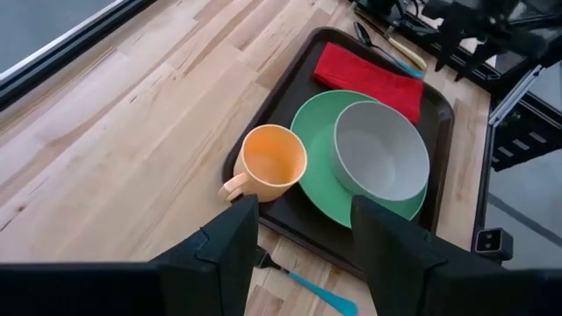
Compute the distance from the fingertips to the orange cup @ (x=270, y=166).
328 millimetres

